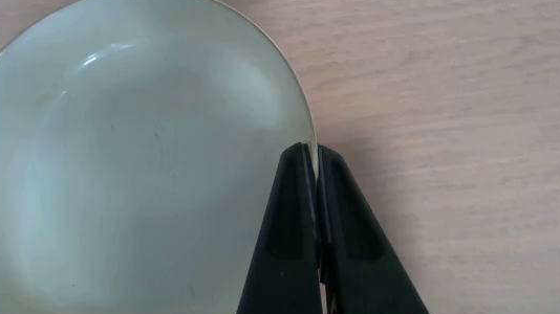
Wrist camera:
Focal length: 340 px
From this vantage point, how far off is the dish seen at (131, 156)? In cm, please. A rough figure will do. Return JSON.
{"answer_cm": 15}
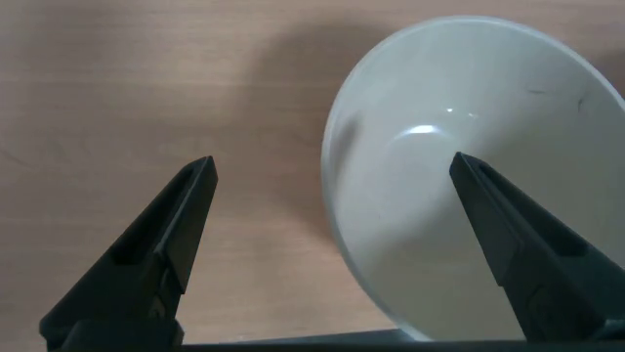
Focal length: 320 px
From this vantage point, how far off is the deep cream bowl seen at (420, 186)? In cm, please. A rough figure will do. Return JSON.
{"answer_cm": 19}
